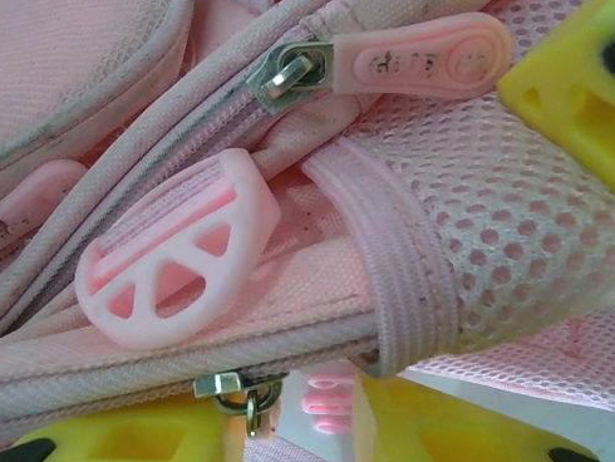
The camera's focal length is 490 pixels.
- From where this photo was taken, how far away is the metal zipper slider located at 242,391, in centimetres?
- I'd estimate 6.7 cm.
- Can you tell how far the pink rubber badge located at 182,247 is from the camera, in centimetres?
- Approximately 7.0 cm.
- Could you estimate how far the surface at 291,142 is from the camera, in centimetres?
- The camera is 8.3 cm from the surface at 291,142.
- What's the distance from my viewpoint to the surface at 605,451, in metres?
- Close to 0.207 m.
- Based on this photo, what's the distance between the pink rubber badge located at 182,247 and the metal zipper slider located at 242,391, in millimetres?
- approx 22 mm
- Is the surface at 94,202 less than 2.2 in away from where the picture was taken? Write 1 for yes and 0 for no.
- 0
